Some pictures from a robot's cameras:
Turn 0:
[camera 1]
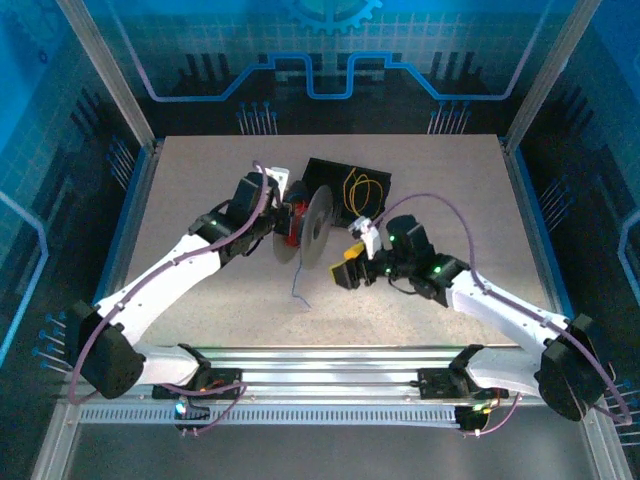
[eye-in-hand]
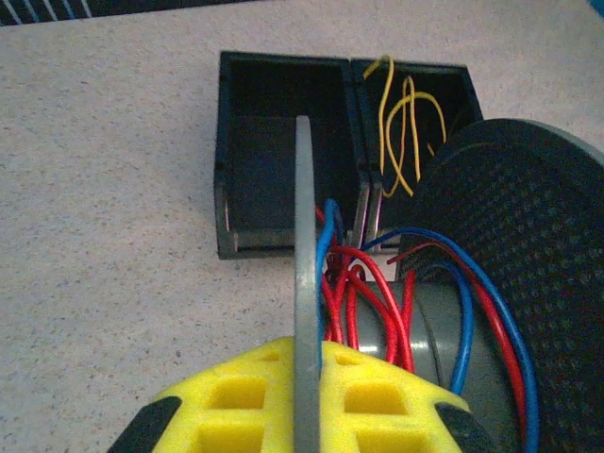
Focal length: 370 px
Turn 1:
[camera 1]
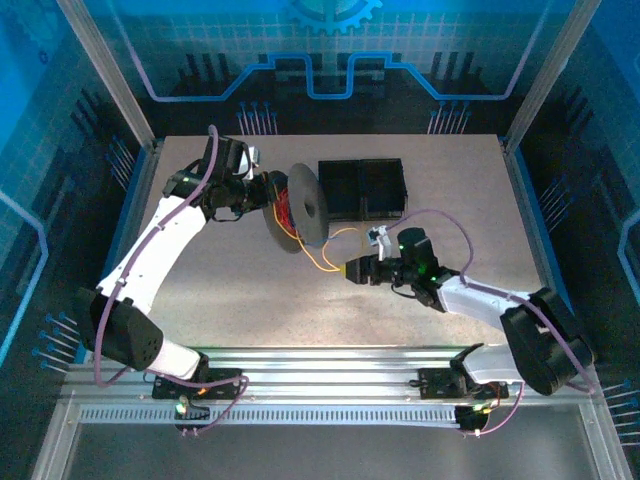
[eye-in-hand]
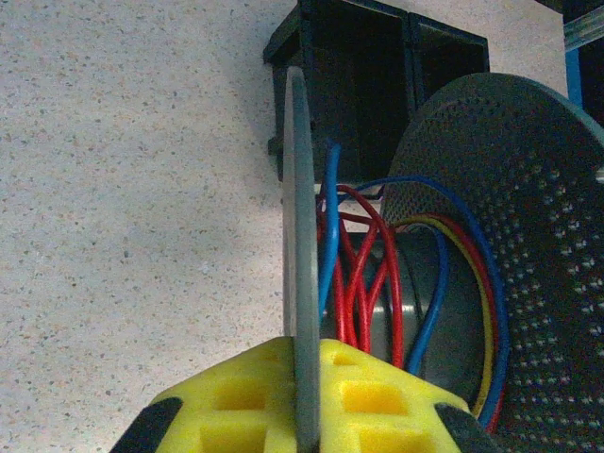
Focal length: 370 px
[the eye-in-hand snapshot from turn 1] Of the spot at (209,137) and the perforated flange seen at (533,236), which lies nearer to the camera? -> The spot at (209,137) and the perforated flange seen at (533,236) differ in depth, and the closer of them is the perforated flange seen at (533,236).
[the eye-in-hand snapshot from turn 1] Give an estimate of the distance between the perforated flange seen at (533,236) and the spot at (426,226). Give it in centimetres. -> Measured point to point, the perforated flange seen at (533,236) and the spot at (426,226) are 4.5 centimetres apart.
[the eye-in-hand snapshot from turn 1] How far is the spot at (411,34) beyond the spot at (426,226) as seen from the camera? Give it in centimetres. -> Relative to the camera, the spot at (411,34) is deeper than the spot at (426,226) by 20.7 centimetres.
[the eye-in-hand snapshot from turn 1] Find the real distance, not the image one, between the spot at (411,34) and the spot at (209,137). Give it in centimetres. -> A string stretched from the spot at (411,34) to the spot at (209,137) would measure 21.4 centimetres.
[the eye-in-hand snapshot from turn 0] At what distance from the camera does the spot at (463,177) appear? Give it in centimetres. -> The z-distance from the camera to the spot at (463,177) is 13.2 centimetres.
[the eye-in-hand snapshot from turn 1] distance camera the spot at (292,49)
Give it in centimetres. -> From the lens, the spot at (292,49) is about 32.4 centimetres away.
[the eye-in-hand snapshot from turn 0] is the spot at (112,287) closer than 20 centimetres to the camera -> No
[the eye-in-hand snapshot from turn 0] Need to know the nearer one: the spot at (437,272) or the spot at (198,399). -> For the spot at (437,272) versus the spot at (198,399), closer to the camera is the spot at (198,399).
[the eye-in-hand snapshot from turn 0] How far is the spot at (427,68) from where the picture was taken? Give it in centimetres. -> The distance from the camera to the spot at (427,68) is 35.4 centimetres.
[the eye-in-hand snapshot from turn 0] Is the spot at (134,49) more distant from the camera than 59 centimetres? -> No
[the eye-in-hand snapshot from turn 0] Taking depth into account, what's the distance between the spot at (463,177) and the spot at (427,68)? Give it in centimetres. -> The straight-line distance between the spot at (463,177) and the spot at (427,68) is 26.8 centimetres.
